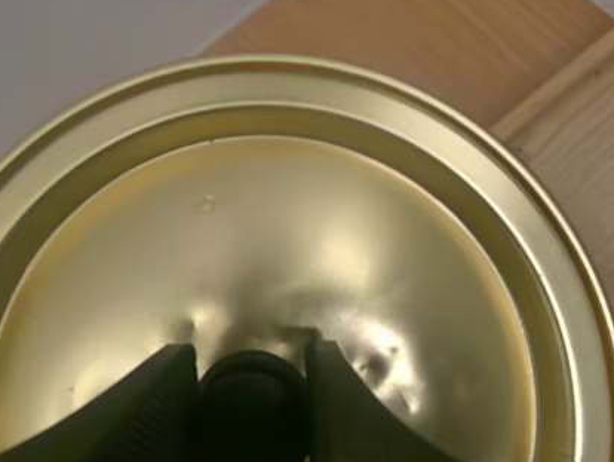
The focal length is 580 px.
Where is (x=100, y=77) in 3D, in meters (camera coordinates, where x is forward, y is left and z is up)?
(0.320, 0.114, 0.084)

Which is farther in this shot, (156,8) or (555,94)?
(156,8)

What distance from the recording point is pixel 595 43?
0.871ft

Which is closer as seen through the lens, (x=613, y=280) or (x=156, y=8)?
(x=613, y=280)

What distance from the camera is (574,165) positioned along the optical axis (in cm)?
26.6

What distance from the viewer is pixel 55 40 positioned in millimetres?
334

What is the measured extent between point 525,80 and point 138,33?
0.692 feet

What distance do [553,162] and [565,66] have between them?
0.059 metres

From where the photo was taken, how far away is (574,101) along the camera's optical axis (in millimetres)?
275

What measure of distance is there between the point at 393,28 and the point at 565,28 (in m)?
0.089

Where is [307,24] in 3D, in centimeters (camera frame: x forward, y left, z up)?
(31.8, 0.0, 11.3)

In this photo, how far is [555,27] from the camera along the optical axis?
0.297 meters

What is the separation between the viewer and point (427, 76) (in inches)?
11.78

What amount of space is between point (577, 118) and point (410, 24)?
10.0 cm

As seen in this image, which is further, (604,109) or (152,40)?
(152,40)

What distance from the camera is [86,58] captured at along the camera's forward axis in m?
0.326

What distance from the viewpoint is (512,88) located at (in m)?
0.291
